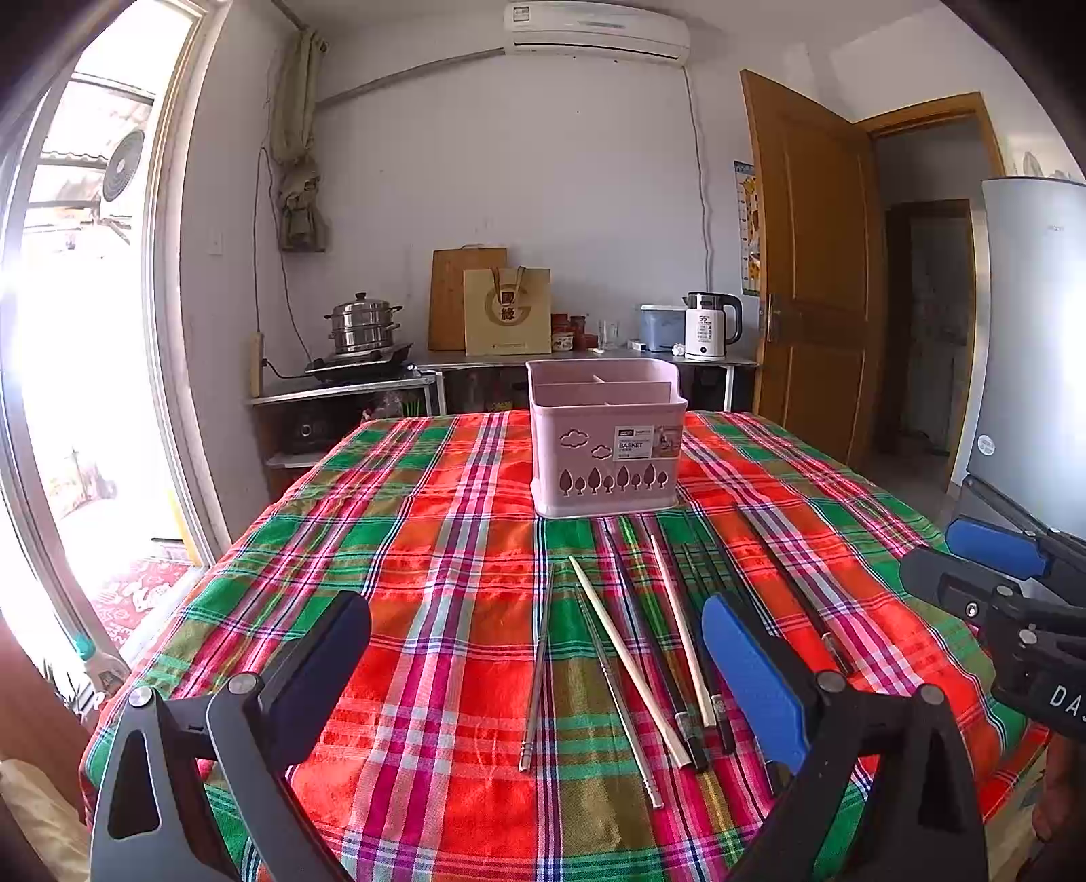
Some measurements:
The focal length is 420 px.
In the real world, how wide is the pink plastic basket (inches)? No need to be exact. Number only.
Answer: 6
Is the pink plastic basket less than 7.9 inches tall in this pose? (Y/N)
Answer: Y.
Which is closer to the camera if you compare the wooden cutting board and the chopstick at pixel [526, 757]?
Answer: chopstick
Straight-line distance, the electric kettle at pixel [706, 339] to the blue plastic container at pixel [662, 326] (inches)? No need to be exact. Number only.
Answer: 10
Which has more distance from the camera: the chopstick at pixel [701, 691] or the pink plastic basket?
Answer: pink plastic basket
